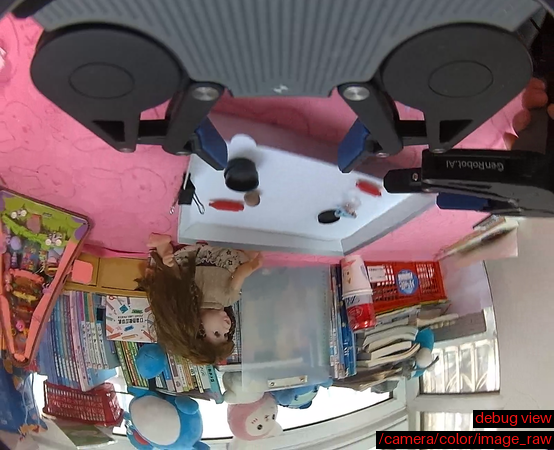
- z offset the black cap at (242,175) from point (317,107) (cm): 5
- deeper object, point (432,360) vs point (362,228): point (432,360)
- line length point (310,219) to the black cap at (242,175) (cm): 17
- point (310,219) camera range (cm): 39
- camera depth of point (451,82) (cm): 4
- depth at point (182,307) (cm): 39
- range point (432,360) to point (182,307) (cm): 73
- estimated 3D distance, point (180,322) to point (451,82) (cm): 43
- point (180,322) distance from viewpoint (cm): 37
